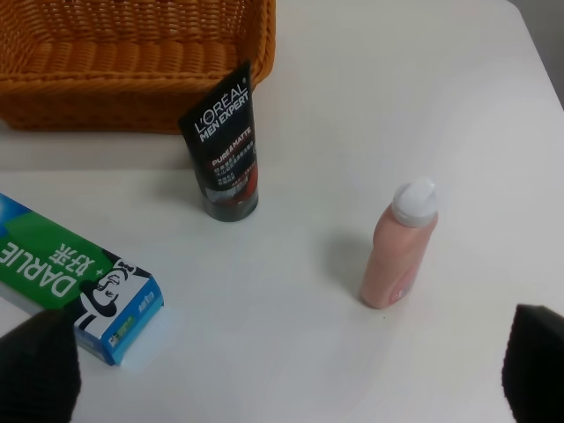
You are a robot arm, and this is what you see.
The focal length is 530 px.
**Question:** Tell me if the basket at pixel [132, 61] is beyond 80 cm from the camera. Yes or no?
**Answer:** No

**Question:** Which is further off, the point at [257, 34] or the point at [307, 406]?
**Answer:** The point at [257, 34]

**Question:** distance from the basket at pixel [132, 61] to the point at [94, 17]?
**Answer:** Approximately 6.1 cm

